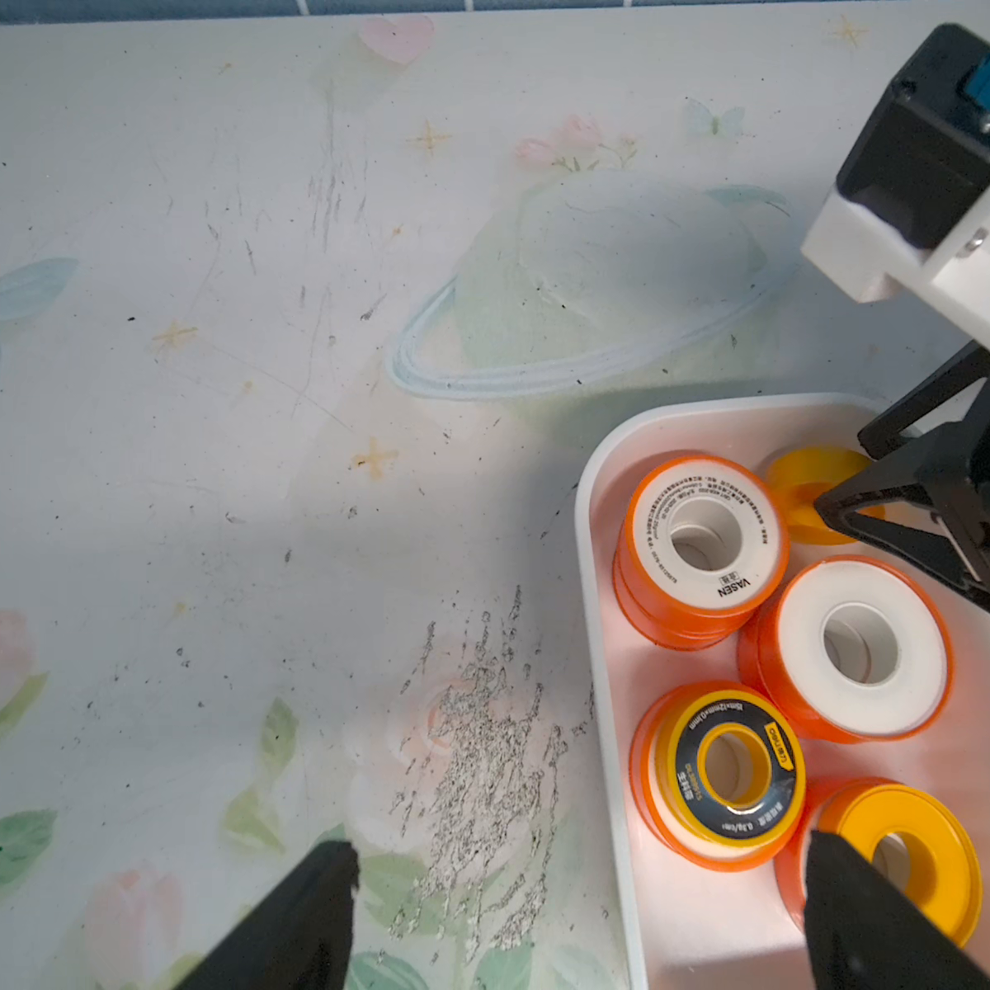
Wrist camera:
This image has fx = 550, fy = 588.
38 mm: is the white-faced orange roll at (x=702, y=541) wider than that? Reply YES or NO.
YES
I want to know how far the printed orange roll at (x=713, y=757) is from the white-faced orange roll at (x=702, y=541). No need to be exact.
~87 mm
